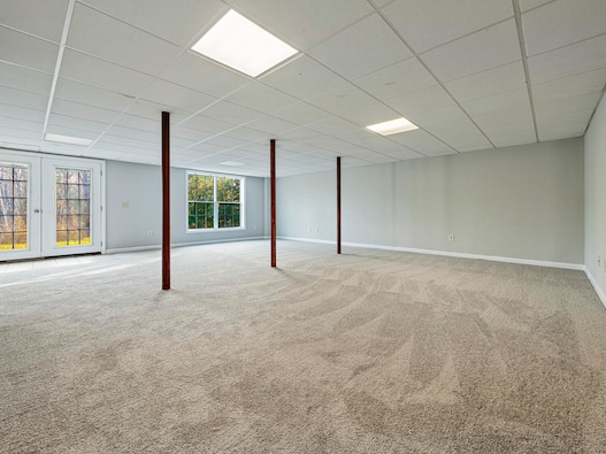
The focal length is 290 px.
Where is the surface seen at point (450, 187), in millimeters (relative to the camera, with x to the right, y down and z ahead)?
(3482, -920, 6799)

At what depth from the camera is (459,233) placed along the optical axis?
21.9 ft

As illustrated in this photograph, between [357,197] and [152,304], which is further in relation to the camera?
[357,197]

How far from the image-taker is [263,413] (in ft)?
5.07

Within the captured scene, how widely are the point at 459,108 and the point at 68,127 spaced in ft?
19.3

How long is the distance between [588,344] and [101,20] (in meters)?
4.45

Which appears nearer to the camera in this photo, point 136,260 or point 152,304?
point 152,304

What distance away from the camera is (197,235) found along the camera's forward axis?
9.67 m

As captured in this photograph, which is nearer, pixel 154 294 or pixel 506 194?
pixel 154 294

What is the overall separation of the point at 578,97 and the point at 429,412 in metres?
4.05

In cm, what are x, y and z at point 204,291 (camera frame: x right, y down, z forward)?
(-131, 86, 401)

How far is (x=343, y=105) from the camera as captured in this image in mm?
3746

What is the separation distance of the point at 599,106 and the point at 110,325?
603cm

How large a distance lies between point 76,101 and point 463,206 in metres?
7.16

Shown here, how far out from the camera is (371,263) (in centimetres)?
597

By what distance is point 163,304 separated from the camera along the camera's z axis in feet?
11.5

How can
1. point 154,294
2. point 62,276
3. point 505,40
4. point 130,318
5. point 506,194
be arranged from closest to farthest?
point 505,40 → point 130,318 → point 154,294 → point 62,276 → point 506,194

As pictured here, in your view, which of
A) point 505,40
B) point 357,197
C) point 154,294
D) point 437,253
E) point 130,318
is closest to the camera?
point 505,40

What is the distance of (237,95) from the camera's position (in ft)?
11.5

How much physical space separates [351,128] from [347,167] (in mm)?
3981

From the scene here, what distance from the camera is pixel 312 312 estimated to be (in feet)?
10.3

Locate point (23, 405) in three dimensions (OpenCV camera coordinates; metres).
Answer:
(-1.52, 0.97, 1.67)

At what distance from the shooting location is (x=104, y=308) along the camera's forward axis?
334cm
